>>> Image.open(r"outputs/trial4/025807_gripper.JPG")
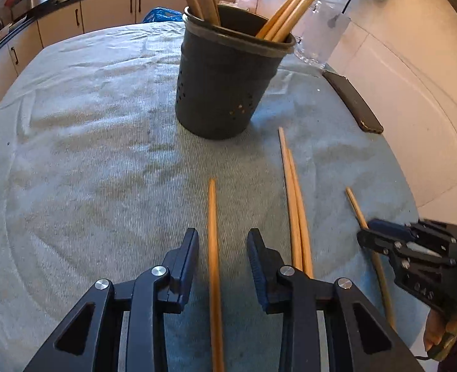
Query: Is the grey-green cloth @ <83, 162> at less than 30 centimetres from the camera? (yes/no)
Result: yes
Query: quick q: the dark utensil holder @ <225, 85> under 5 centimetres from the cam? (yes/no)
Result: no
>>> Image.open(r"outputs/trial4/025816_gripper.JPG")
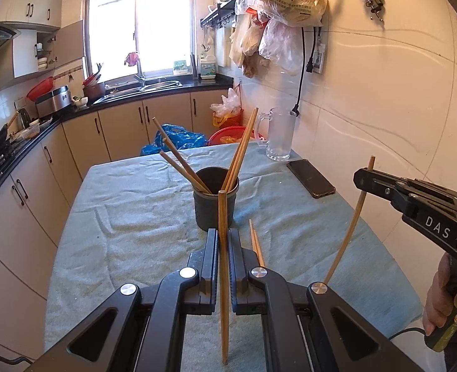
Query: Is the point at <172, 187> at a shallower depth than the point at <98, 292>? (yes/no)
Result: no
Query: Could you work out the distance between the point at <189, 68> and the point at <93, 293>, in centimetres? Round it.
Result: 198 centimetres
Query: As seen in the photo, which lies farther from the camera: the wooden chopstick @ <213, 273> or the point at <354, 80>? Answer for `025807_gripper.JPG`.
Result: the point at <354, 80>
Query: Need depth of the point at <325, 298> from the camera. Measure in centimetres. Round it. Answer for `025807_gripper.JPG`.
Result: 6 centimetres
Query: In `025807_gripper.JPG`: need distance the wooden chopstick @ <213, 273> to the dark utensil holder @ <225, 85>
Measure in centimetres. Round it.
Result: 13 centimetres
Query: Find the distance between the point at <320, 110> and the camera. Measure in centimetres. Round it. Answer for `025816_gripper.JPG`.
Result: 62 centimetres
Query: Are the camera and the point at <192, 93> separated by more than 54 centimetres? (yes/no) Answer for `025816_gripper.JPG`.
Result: yes
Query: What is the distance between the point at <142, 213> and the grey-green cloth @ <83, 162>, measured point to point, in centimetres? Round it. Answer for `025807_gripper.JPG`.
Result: 7 centimetres
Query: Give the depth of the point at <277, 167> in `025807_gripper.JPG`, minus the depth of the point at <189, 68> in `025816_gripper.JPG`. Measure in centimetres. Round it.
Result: -149 centimetres
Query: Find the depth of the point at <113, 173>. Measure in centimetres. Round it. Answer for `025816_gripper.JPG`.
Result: 51 centimetres
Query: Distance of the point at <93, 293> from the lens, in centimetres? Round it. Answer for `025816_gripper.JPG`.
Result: 23 centimetres
